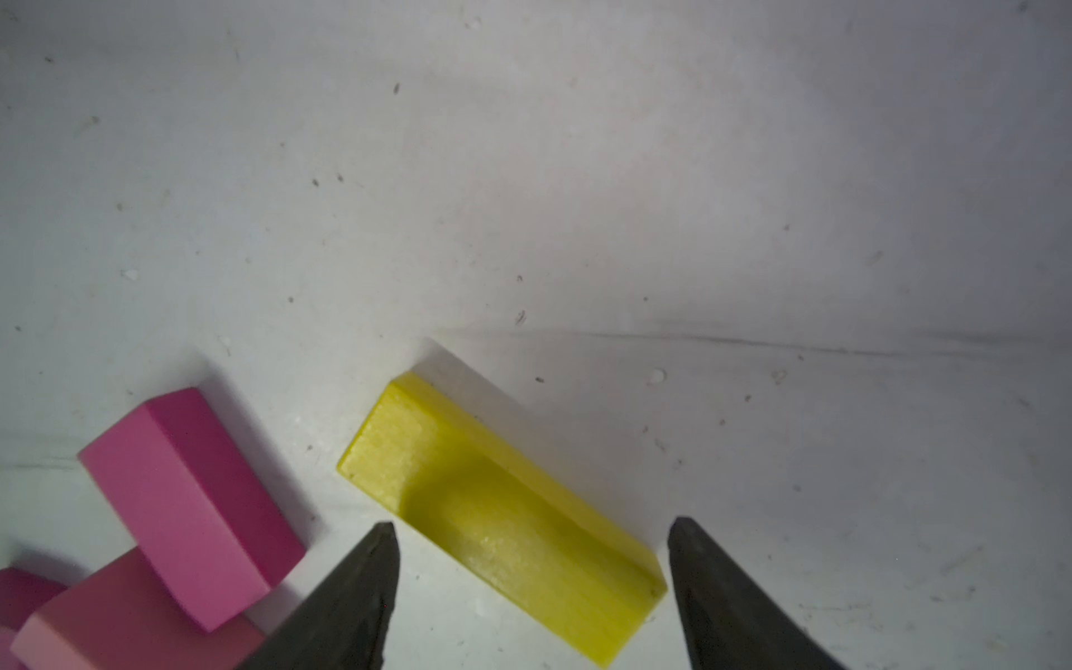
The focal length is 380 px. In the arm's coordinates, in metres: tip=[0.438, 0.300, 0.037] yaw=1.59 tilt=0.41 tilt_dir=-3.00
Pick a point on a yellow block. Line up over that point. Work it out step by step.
Yellow block: pixel (498, 511)
Spot straight below the gripper: (532, 534)
Offset right in the picture ~ -0.009 m
Offset up in the picture ~ 0.005 m
Picture right, in the arm's axes = (cos(yaw), sin(yaw)) = (cos(1.59), sin(1.59)) = (-0.019, 1.000)
Picture up, in the arm's axes = (-sin(yaw), cos(yaw)) = (-1.000, -0.019)
Move = offset right * picture right + offset up * picture up = -0.009 * (-0.019, 1.000) + 0.005 * (-1.000, -0.019) = (-0.005, -0.009) m
Target = tip + move = (0.438, 0.300) + (-0.005, -0.009) = (0.433, 0.291) m
Distance to move = sqrt((-0.005)**2 + (-0.009)**2) = 0.010 m
Already lined up (within 0.02 m)? 0.010 < 0.02, so yes
